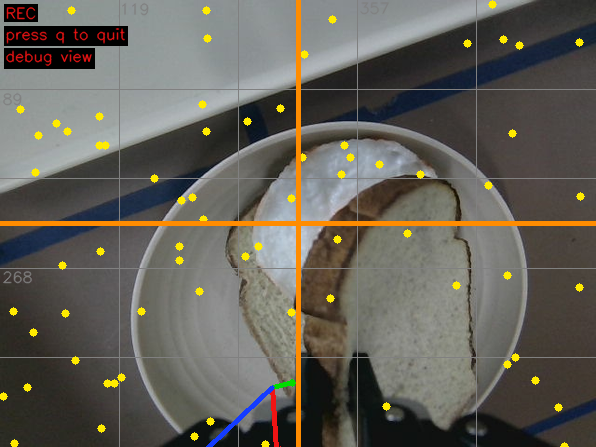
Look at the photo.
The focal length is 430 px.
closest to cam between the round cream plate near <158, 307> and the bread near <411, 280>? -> The bread.
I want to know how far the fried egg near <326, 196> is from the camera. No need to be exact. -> About 194 mm.
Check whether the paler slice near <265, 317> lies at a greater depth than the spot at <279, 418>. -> Yes.
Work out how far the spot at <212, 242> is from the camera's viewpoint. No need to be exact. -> About 214 mm.
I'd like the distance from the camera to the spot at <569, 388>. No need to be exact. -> About 284 mm.
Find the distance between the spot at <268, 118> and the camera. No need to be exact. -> About 207 mm.
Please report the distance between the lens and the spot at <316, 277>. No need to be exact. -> About 138 mm.
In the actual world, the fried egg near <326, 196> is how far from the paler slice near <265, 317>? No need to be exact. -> About 69 mm.
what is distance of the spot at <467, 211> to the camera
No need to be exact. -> About 216 mm.
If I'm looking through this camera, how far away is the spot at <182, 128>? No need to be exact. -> About 202 mm.
